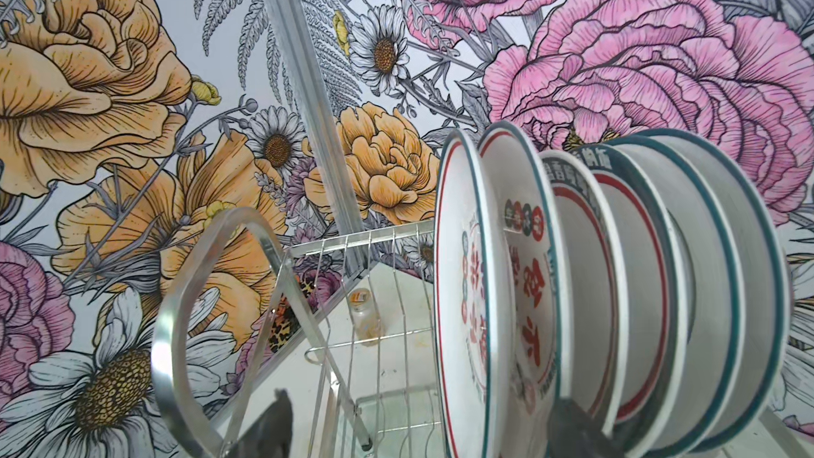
(1) Need to align with the white plate seen at x=469, y=421: what's my horizontal and vertical correction?
Solution: 2.9 cm right; 12.9 cm down
(2) The white plate seen at x=469, y=421 — depth?
Solution: 23.2 cm
